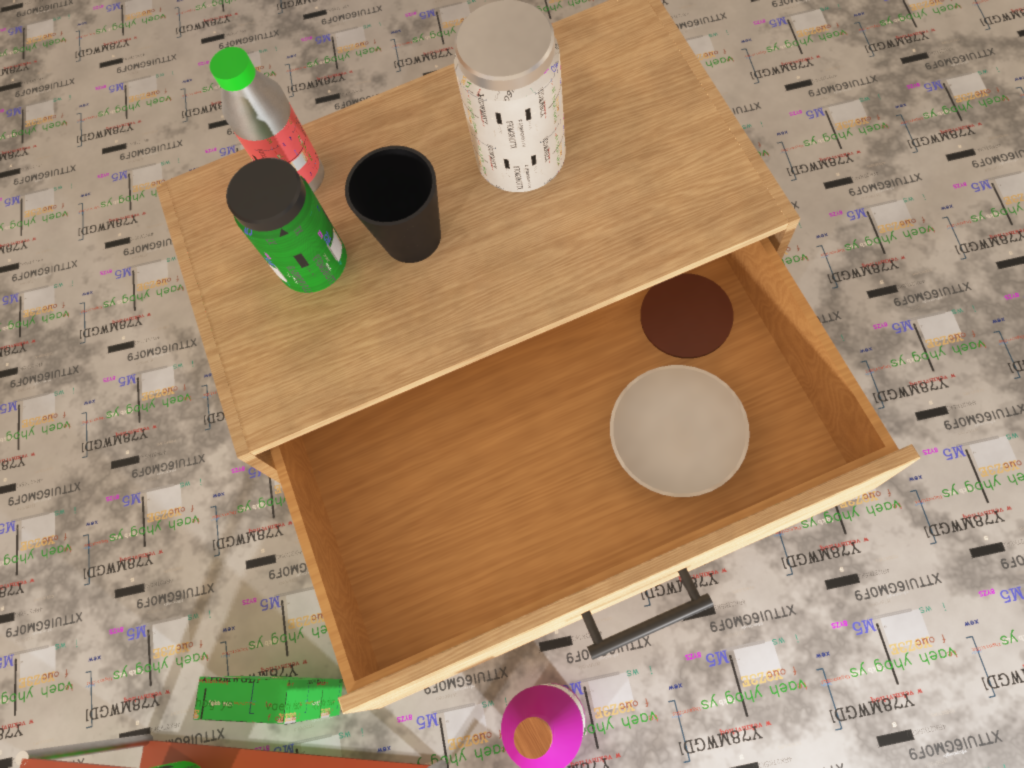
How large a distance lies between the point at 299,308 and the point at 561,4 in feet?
2.696

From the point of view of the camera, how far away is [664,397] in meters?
0.759

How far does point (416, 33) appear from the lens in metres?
1.280

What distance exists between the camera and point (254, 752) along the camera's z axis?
939 millimetres

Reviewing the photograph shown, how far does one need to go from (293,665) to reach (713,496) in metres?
0.558

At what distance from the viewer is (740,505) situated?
0.726 meters

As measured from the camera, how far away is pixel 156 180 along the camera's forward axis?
1234 mm

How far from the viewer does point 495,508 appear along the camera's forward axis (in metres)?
0.747

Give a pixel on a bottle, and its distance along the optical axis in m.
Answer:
(263, 115), 0.634 m

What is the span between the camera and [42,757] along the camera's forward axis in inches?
30.32

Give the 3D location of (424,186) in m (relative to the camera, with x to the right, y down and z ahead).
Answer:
(-0.072, -0.163, 0.673)

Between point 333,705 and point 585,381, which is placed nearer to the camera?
point 585,381

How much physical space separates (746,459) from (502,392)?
0.234 meters

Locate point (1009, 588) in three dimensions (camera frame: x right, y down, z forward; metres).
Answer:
(0.566, 0.233, 0.927)

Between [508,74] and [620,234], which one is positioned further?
[620,234]

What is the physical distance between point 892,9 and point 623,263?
840mm

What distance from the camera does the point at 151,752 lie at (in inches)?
37.41

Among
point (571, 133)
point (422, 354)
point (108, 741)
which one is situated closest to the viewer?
point (422, 354)
